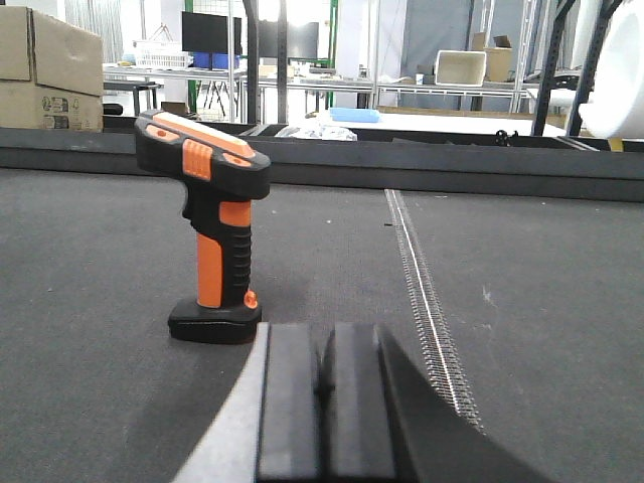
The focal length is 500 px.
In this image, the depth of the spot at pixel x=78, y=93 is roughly 110.0 cm.
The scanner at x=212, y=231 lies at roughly 40.2 cm from the camera.
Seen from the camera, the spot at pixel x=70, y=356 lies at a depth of 39.9 cm.
